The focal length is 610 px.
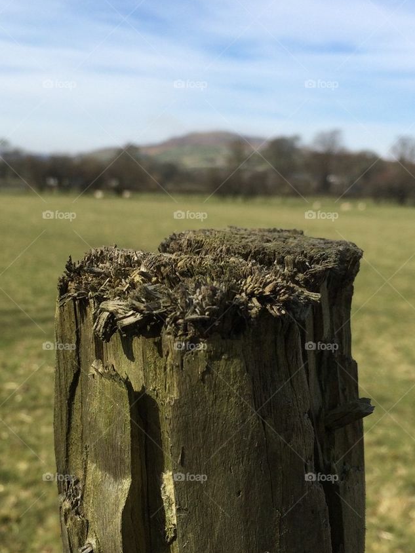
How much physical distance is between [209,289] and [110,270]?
386mm

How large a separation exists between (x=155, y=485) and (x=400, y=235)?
33706 millimetres

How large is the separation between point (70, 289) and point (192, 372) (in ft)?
1.53

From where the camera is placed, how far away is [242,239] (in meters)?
2.07

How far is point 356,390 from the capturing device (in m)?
1.85

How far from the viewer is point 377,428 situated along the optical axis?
6922 mm

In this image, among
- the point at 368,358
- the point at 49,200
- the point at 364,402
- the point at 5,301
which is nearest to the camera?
the point at 364,402

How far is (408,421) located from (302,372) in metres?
6.34

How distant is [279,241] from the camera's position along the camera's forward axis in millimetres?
2026

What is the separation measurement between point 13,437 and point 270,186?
55799 millimetres

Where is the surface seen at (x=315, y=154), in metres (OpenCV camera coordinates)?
(9.86, -11.10, 57.26)

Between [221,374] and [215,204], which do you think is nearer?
[221,374]

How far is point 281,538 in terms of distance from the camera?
4.77 ft

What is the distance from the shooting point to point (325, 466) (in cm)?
159

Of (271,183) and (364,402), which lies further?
(271,183)

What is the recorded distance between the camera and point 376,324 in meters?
12.2

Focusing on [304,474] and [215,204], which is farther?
[215,204]

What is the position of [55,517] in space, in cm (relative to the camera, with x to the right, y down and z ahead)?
(-121, 192, 473)

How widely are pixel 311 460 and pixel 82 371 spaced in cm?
65

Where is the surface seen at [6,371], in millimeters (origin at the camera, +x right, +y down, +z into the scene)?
(-2740, 1302, 8179)

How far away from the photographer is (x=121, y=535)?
60.0 inches

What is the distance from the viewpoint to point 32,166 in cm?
6416

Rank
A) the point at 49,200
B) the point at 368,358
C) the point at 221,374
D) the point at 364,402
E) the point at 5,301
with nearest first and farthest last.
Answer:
the point at 221,374 → the point at 364,402 → the point at 368,358 → the point at 5,301 → the point at 49,200
